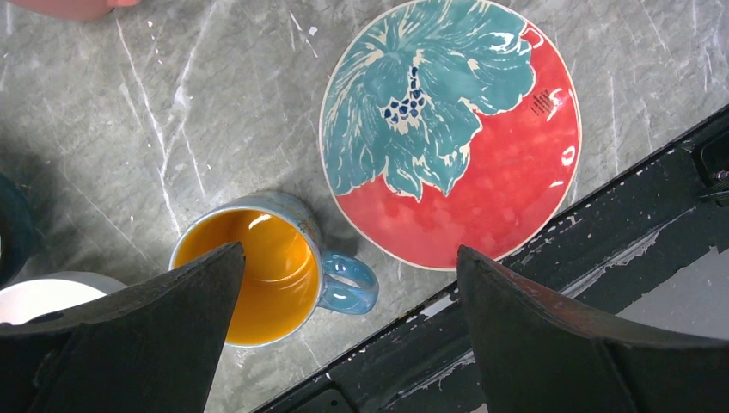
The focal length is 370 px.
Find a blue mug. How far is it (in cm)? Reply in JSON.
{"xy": [302, 296], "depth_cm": 23.7}
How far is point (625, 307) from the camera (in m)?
0.370
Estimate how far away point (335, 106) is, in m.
0.284
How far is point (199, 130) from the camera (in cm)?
30.6
